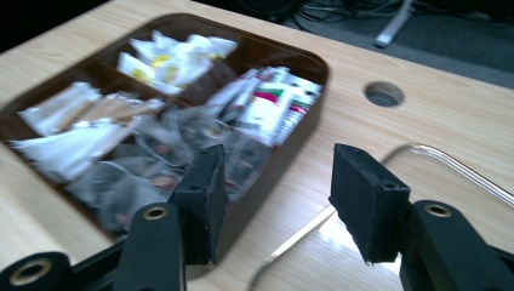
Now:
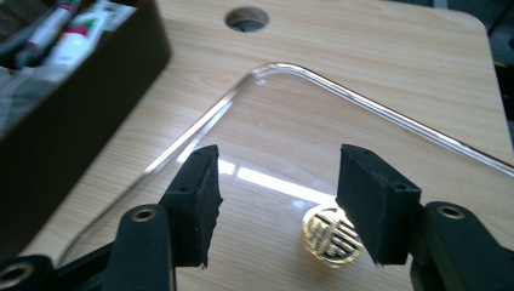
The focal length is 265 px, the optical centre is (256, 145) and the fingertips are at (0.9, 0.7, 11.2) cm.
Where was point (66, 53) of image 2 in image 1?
[258, 114]
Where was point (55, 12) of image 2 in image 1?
[250, 81]
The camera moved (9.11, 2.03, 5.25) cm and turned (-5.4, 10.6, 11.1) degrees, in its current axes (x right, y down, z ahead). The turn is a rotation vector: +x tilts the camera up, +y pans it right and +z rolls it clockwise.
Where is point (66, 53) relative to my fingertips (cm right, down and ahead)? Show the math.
Match in image 1: (258, 114)
Lens distortion: small
With the camera's turn undone = (258, 114) rotated by (5.4, -10.6, -11.1) degrees = (200, 93)
Shift in x = 200 - 66 = 134 px
Pixels from centre = 200 - 256 = -56 px
Depth = (focal length × move right - pixels from centre × move ahead) / shift = (265 × 9.11 - (-56) × 5.25) / 134 = (2414.15 - (-294)) / 134 = 2708.15 / 134 = 20.2 cm
Right of the camera ≈ -14.7 cm
Down from the camera ≈ -7.0 cm
From the fingertips = (right, down, depth) - fingertips = (-14.7, -7.0, 20.2) - (0.9, 0.7, 11.2) = (-15.6, -7.7, 9.0) cm
Between the fingers? no
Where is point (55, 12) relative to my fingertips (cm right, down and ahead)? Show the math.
Match in image 1: (250, 81)
Lens distortion: small
With the camera's turn undone = (250, 81) rotated by (5.4, -10.6, -11.1) degrees = (184, 59)
Shift in x = 184 - 55 = 129 px
Pixels from centre = 184 - 256 = -72 px
Depth = (focal length × move right - pixels from centre × move ahead) / shift = (265 × 9.11 - (-72) × 5.25) / 129 = (2414.15 - (-378)) / 129 = 2792.15 / 129 = 21.6 cm
Right of the camera ≈ -16.6 cm
Down from the camera ≈ -10.9 cm
From the fingertips = (right, down, depth) - fingertips = (-16.6, -10.9, 21.6) - (0.9, 0.7, 11.2) = (-17.5, -11.6, 10.4) cm
Between the fingers? no
